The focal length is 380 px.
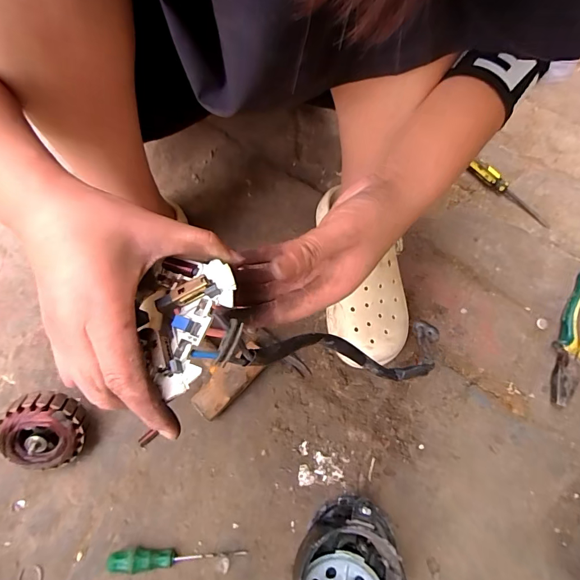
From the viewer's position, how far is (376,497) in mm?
461

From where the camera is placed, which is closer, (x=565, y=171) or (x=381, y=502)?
(x=381, y=502)

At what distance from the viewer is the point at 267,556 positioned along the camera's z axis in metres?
0.444

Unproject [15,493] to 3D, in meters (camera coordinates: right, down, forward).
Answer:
(-0.319, 0.235, 0.450)

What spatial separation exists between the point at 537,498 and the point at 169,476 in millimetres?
438

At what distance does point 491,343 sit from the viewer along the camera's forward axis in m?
0.523

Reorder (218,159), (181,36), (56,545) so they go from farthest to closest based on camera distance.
(218,159) → (56,545) → (181,36)

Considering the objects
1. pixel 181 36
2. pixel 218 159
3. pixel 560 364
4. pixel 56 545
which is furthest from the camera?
pixel 218 159

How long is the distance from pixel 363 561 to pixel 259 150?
0.562 metres

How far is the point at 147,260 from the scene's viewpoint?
0.727 feet

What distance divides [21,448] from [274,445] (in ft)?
0.913

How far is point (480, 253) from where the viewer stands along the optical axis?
55.4 centimetres

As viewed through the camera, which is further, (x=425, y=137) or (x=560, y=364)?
(x=560, y=364)

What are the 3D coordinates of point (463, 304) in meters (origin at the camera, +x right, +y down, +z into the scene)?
(0.243, 0.019, 0.537)

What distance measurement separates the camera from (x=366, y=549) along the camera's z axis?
42.9cm

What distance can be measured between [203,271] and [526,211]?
1.813 feet

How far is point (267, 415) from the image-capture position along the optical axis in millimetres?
483

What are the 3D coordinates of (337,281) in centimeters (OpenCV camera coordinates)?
(3.2, -0.6, 26.0)

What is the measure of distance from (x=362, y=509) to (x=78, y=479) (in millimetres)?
325

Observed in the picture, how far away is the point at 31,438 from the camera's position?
1.360 ft

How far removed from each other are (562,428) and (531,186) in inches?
14.16

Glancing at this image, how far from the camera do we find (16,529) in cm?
44.1

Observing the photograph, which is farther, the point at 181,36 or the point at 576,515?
the point at 576,515
